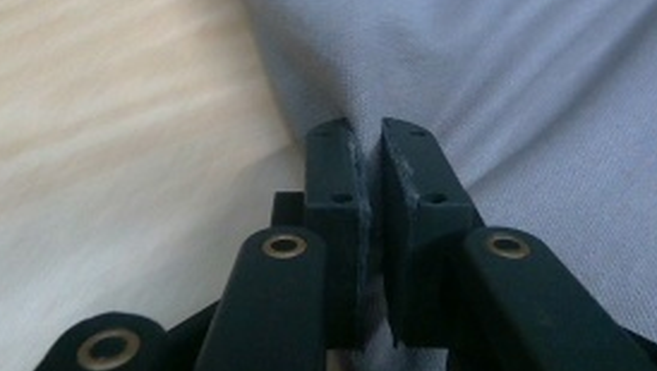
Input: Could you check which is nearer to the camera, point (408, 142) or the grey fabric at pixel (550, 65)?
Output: point (408, 142)
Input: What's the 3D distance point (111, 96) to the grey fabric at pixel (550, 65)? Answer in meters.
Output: 0.104
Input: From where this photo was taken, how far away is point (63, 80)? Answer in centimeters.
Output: 12.0
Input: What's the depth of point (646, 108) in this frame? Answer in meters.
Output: 0.118
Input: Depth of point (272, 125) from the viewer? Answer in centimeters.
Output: 11.8
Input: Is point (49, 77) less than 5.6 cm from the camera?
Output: no
